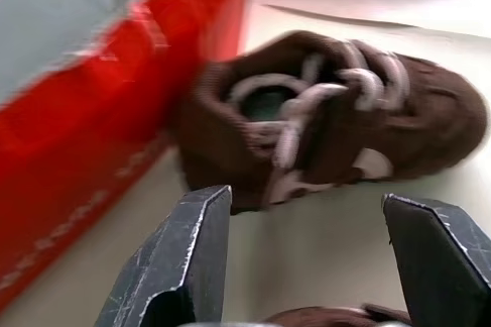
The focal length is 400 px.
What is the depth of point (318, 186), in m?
0.153
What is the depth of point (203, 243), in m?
0.073
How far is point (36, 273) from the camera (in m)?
0.133
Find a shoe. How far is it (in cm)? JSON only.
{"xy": [312, 112], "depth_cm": 13.1}
